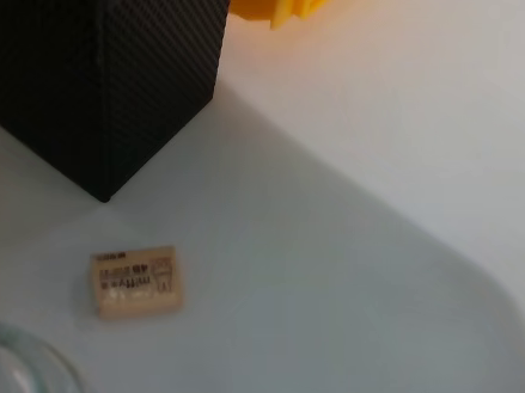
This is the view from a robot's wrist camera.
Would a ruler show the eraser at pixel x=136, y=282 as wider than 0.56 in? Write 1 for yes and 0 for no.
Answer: 1
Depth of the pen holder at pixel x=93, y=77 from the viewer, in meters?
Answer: 0.222 m
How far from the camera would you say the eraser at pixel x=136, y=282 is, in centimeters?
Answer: 26.5 cm
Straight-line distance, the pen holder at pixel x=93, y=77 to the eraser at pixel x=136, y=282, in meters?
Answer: 0.076 m
